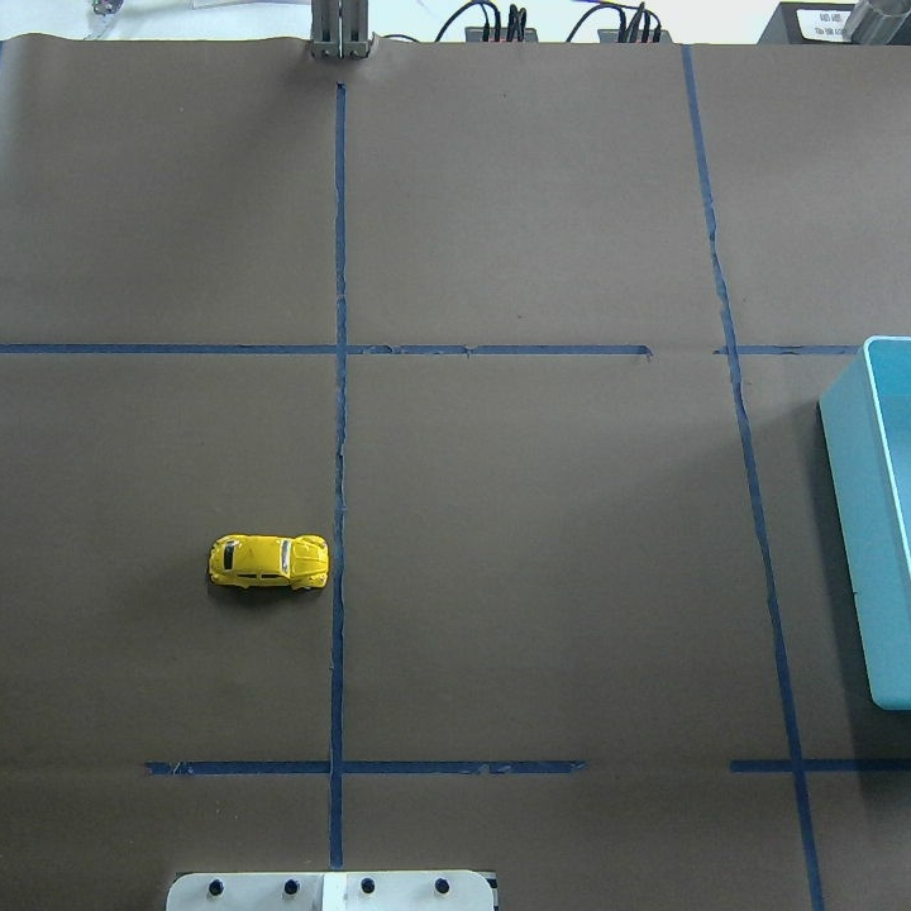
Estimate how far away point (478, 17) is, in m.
1.17
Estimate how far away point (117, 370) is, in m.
0.89
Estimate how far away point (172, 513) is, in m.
0.84
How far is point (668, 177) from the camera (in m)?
0.98
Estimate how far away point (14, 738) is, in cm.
76.4
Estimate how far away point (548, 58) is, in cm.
103.4
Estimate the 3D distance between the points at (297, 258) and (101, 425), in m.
0.27
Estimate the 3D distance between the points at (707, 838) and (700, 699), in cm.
11.4
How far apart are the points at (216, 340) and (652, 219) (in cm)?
48.7
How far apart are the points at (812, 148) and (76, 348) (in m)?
0.83
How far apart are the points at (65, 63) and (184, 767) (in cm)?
79.0
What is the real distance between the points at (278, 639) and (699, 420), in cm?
45.9
